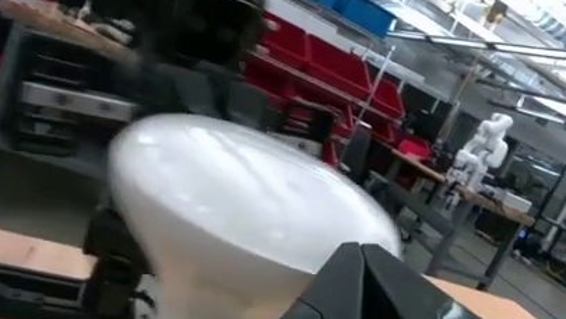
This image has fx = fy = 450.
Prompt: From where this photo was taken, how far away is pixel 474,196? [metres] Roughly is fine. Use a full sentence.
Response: Relative to the camera, pixel 474,196 sits at a depth of 3.2 metres.

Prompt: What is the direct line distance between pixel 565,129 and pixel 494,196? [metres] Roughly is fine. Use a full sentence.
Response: The vector from pixel 565,129 to pixel 494,196 has a length of 2.6 metres.

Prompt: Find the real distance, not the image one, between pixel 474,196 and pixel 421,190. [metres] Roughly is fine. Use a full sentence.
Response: As the crow flies, pixel 474,196 to pixel 421,190 is 0.7 metres.

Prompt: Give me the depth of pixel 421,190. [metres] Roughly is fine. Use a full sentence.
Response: Pixel 421,190 sits 3.9 metres from the camera.

